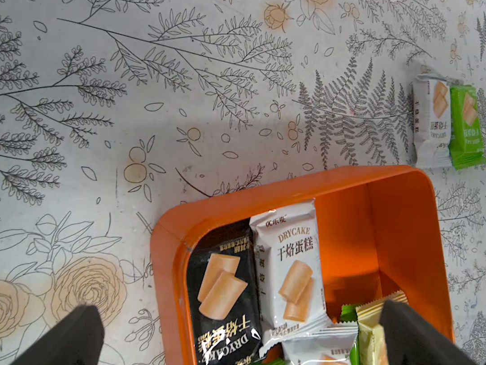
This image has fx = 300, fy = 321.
how far ahead of the gripper tips is the white packet seen at [285, 228] along its axis
7.9 cm

In gripper-forward terms, how far away is the black packet seen at [228, 338] from the tips?
3.9 cm

From the wrist cam's point of view, where is the black packet seen at [228, 338] relative to the gripper's aim, horizontally and vertically?
left: 0.4 cm / down: 7.2 cm

Looking at the image, is the white packet seen at [285, 228] situated on the gripper's left or right?
right

